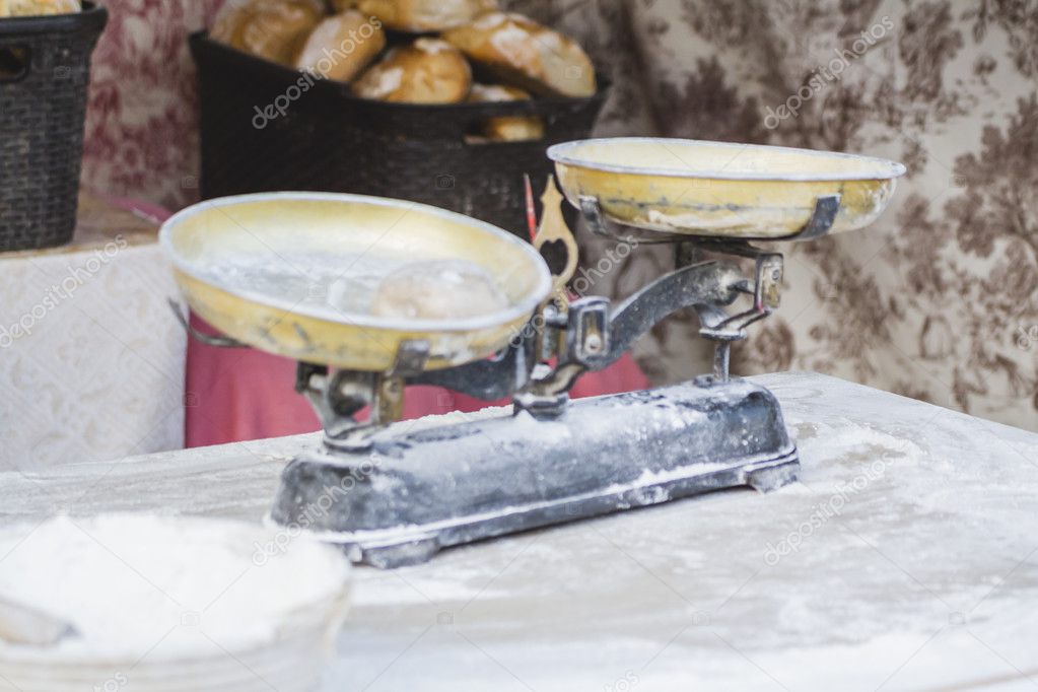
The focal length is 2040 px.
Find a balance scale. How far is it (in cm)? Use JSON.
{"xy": [520, 340], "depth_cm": 141.3}
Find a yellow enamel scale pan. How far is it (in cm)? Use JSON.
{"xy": [350, 251], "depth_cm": 138.4}
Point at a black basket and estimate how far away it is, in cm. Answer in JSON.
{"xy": [367, 141], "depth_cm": 205.7}
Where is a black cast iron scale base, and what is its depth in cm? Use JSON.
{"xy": [545, 427], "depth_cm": 142.4}
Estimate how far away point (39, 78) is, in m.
1.825
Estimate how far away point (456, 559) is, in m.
1.385
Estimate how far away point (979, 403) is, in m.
2.127
